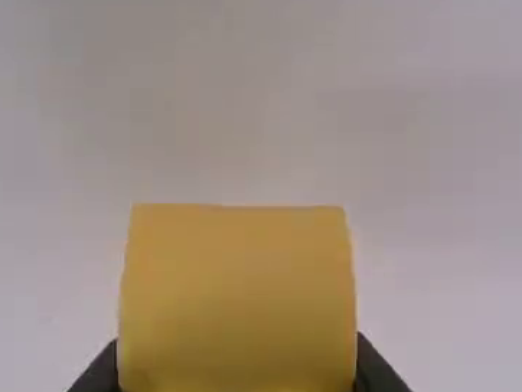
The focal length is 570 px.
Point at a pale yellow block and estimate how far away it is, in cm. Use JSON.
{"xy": [240, 314], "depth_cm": 7.7}
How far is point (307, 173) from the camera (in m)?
0.141
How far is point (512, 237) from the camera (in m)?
0.163
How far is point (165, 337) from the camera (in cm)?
7.7
